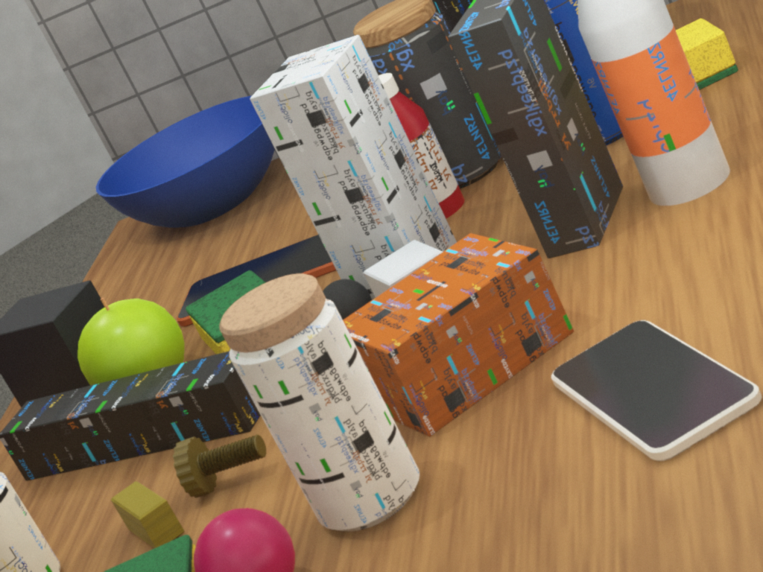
The 3D distance between the box at <457, 329> and the jar at <431, 82> comes to 14.5 inches.
The bolt at <208, 463> lies at roughly 42.9 inches from the camera.
The distance from the bolt at <208, 463> to the spot at <657, 430> is 12.5 inches.
Of the spot at <327, 275> and the box at <457, 329>, the one with the larger depth is the spot at <327, 275>.
Of the jar at <431, 82> and the spot at <675, 447>, the one in front from the camera's view is the spot at <675, 447>.
The spot at <241, 413> appears at a camera distance of 45.4 inches.
